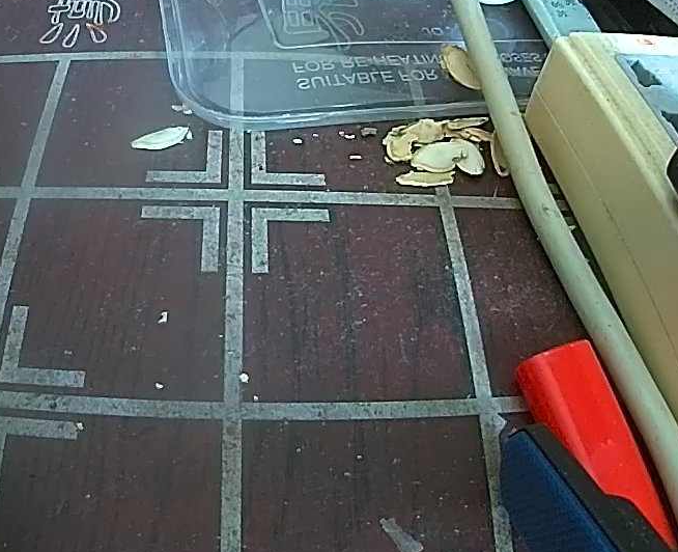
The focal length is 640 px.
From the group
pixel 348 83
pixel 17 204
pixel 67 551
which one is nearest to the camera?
pixel 67 551

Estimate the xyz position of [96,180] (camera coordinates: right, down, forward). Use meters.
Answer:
(-0.046, -0.018, 0.115)

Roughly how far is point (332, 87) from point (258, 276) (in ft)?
0.170

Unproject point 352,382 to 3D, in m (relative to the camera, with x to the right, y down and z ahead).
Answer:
(0.002, 0.017, 0.103)

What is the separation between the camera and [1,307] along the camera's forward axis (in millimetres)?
98

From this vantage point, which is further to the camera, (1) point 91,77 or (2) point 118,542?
(1) point 91,77

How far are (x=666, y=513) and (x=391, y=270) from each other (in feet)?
0.223

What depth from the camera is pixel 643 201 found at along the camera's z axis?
0.108m

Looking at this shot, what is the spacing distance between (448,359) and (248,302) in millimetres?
36

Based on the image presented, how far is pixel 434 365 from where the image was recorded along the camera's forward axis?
10.7 centimetres

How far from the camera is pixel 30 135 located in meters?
0.118

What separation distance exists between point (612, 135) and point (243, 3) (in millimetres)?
95

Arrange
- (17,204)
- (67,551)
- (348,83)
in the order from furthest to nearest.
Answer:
(348,83) > (17,204) > (67,551)

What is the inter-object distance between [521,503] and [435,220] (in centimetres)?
5.6

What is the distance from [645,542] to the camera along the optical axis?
69mm

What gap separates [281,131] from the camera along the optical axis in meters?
0.129

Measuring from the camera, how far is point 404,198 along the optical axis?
4.92 inches

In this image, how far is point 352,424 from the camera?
0.099 meters

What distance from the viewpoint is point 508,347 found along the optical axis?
0.112 metres

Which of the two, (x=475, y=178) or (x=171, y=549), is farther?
(x=475, y=178)

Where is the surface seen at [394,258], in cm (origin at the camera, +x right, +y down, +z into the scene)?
(1.0, -0.3, 11.7)

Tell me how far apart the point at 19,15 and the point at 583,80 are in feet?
0.440

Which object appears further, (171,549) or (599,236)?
(599,236)
